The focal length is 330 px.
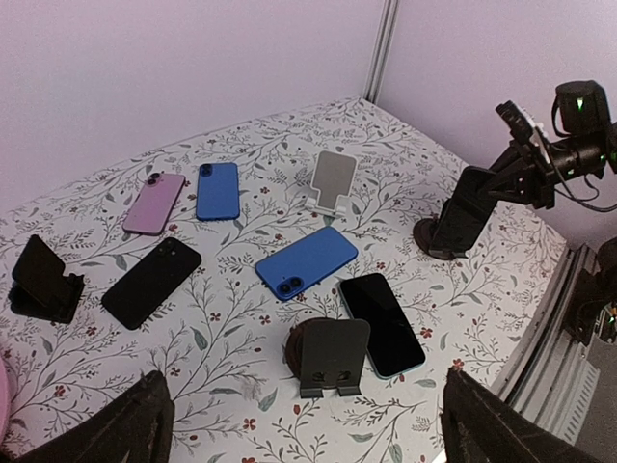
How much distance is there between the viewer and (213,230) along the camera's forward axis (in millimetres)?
490

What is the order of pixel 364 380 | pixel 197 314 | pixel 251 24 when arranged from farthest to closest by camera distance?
pixel 251 24 > pixel 197 314 > pixel 364 380

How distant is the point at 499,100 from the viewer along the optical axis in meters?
0.653

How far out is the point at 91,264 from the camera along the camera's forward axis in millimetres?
410

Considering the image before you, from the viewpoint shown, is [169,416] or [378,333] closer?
[169,416]

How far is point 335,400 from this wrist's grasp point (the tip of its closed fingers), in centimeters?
28.3

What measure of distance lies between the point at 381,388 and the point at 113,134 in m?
0.612

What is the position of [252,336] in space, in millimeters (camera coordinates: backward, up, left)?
(-380, -132, 65)

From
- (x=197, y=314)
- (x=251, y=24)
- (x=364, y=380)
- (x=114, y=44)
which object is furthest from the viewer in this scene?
(x=251, y=24)

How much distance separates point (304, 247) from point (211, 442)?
294mm

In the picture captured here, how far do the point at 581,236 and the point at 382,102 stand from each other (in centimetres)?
67.7

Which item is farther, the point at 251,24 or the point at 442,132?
the point at 442,132

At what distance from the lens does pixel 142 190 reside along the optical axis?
1.712 feet

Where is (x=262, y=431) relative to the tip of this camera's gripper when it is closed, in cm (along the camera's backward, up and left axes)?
(-20.7, -16.5, 4.6)

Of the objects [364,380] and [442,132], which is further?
[442,132]

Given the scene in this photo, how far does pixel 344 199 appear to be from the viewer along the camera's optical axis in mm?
574

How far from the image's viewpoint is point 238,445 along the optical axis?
0.938 ft

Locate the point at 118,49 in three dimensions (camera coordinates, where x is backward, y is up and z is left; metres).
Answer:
(-0.443, 0.302, 0.320)

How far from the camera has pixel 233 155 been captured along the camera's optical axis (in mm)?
633

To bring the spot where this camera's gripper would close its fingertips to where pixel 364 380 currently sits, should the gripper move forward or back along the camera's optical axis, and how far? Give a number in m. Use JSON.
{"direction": "forward", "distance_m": 0.262}

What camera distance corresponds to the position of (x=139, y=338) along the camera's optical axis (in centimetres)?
35.2

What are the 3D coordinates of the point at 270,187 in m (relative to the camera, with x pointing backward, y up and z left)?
(-0.577, 0.069, 0.063)

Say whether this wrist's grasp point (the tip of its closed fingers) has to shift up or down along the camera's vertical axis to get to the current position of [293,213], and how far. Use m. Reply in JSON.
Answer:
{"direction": "up", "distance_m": 0.073}

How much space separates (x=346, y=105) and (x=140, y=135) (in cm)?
54.8

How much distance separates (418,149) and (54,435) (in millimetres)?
864

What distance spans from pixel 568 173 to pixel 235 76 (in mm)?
632

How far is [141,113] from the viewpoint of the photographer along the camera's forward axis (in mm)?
551
